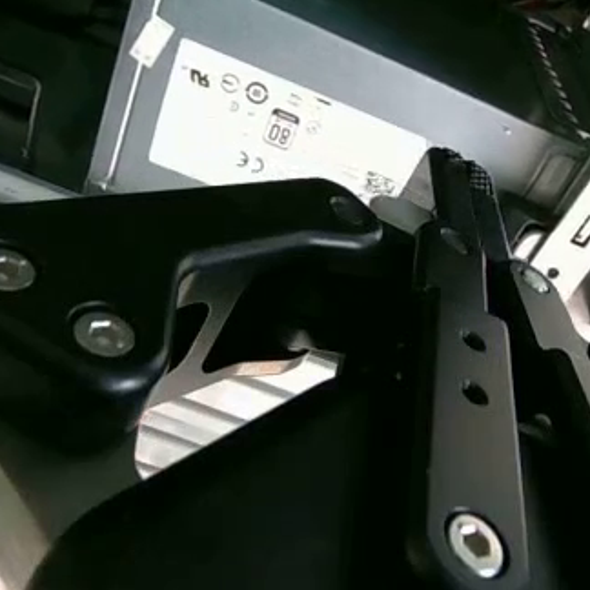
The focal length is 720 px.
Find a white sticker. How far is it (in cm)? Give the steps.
Position in the image: (155, 33)
Edge pixels: (138, 63), (164, 21)
Size in pixels = √((164 − 138)² + (63 − 21)²) = 49 px
Real size ≈ 1.5 cm
Depth = focal length × real size ÷ size in pixels = 720 × 1.5 ÷ 49 = 22.0 cm
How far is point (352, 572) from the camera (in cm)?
6.5
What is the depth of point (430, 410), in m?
0.078
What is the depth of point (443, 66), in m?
0.221
